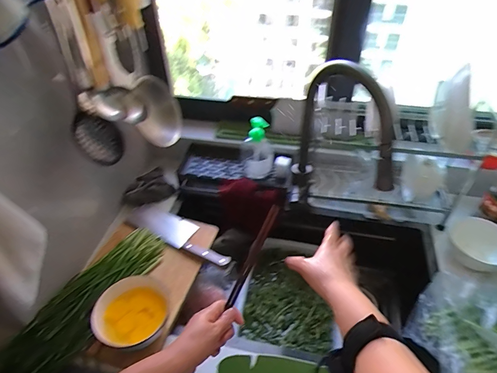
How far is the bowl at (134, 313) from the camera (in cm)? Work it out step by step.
Edge pixels: (91, 313), (168, 313)
Real span ≈ 14.4 cm
Span in pixels = 168 − 91 = 77 px
Focal length ≈ 340 px
Distance from the camera = focal length × real span ÷ span in pixels = 340 × 14.4 ÷ 77 = 63.6 cm
